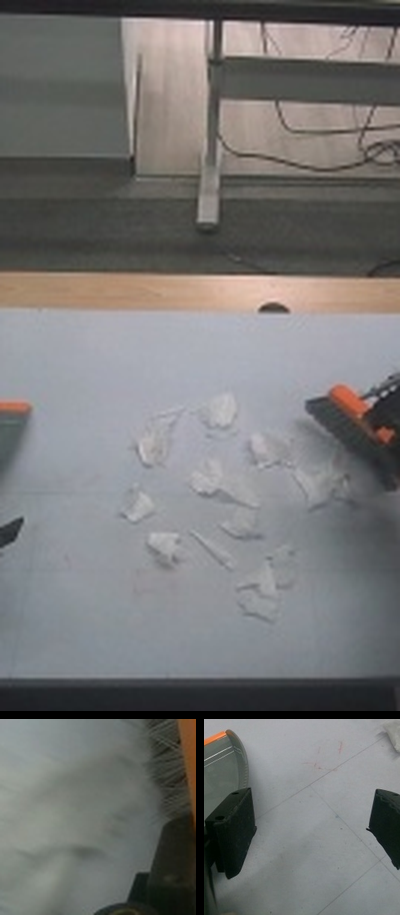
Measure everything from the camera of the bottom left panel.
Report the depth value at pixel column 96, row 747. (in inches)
Around 6.3 in.
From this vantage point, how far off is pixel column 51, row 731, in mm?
Around 160 mm.
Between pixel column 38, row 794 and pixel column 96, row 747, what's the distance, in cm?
Around 2.6 cm.
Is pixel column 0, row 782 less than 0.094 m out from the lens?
Nope.
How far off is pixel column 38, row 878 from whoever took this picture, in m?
Around 0.150 m.
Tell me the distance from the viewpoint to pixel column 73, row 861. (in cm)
Around 15.1 cm.
